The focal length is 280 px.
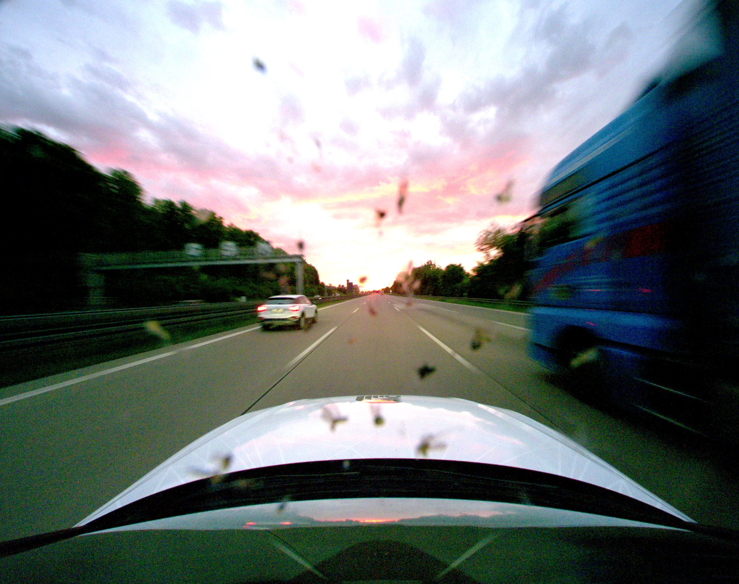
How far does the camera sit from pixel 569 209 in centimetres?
372

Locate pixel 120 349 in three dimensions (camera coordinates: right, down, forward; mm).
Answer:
(-6996, 1617, 7618)

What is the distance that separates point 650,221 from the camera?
9.02 feet

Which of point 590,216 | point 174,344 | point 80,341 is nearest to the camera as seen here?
point 590,216

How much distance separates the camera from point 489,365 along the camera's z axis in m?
5.59

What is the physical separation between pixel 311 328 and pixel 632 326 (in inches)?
414

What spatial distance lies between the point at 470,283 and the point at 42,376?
42.2 meters

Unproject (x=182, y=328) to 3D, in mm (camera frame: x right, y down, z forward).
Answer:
(-7319, 1418, 10534)

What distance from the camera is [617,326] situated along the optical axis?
10.3 feet

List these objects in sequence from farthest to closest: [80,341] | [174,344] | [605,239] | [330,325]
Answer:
1. [330,325]
2. [174,344]
3. [80,341]
4. [605,239]

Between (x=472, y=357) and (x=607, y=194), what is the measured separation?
402cm

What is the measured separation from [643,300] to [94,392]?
294 inches

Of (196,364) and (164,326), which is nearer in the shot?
(196,364)

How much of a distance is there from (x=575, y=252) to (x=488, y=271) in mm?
34470

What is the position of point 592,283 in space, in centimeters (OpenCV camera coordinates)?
(277, -9, 352)

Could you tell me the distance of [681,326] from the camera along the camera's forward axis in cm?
248

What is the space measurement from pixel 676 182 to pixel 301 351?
277 inches

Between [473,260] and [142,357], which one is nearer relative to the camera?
[142,357]

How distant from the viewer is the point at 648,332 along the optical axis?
9.12 ft

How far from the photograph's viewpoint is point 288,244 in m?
30.3

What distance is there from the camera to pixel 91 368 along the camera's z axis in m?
5.78

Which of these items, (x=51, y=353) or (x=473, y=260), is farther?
(x=473, y=260)

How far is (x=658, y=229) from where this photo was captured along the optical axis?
268 cm
